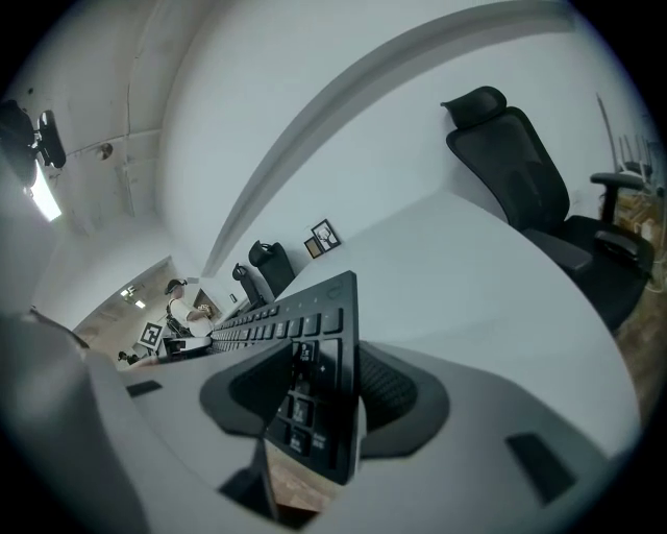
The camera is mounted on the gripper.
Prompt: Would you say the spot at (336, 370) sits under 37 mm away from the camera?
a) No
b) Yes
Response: a)

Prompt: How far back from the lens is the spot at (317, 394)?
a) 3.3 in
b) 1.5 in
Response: a)

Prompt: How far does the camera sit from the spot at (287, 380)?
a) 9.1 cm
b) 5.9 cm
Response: a)

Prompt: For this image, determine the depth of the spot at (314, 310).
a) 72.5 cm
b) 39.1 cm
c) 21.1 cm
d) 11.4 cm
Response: d)

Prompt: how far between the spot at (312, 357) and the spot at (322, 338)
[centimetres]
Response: 1.5 cm

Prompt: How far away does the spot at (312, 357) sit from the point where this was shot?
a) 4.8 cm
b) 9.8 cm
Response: b)

